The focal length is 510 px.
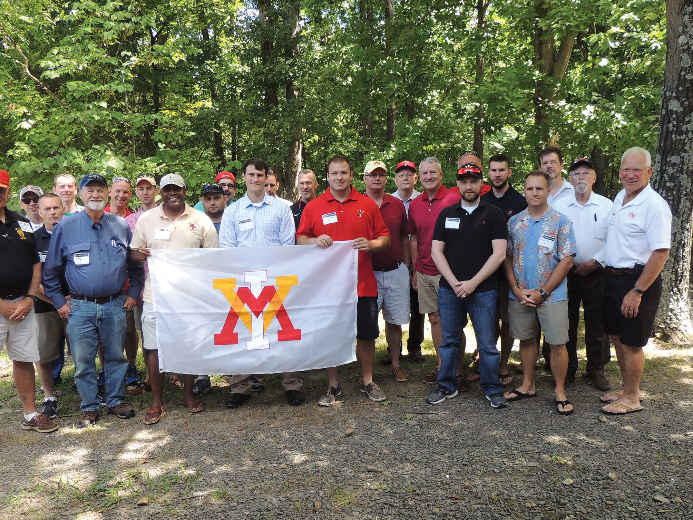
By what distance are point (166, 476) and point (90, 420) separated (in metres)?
1.35

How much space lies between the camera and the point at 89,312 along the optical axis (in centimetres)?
444

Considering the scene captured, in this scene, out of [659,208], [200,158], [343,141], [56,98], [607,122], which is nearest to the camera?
[659,208]

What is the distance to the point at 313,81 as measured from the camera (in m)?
12.7

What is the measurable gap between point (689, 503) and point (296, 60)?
39.2ft

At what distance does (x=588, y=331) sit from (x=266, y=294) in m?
3.19

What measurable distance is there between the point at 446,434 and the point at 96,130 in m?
8.41

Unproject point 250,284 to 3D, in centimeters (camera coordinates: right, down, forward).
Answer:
(-87, 22, 463)

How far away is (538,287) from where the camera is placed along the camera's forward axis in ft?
14.4

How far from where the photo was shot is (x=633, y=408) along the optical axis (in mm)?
4343

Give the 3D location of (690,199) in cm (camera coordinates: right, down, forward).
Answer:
(385, -68, 570)

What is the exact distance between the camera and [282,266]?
4.67 m

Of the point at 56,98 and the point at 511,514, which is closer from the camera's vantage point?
the point at 511,514

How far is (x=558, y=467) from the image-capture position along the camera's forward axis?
352cm

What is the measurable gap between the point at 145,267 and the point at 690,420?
4923 mm

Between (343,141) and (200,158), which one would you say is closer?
(200,158)

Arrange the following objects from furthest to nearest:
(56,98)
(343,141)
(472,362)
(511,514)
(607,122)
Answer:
(343,141) > (56,98) > (607,122) > (472,362) > (511,514)

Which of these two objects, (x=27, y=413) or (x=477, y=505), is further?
(x=27, y=413)

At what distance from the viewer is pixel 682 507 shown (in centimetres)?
304

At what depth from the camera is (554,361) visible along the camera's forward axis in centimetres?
451

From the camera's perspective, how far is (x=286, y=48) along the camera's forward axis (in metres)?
12.7

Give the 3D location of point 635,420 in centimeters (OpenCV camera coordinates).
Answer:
(238, 132, 420)

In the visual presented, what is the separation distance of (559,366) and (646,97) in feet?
17.2
